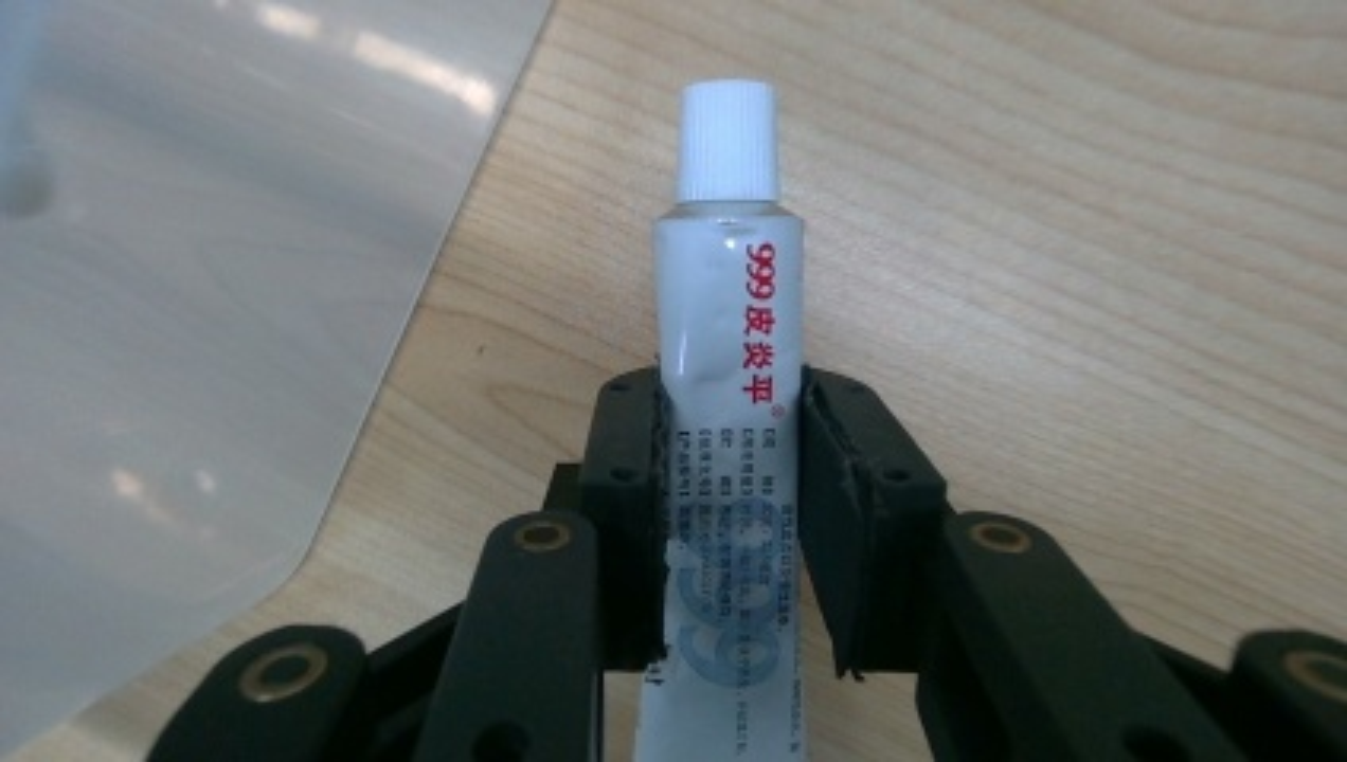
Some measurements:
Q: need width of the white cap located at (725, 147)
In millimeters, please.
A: ~12 mm.
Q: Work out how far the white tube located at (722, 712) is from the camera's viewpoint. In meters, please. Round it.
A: ~0.09 m.
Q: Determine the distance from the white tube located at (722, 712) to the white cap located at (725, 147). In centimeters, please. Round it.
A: ~7 cm.
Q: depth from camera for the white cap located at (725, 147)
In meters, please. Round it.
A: ~0.09 m.
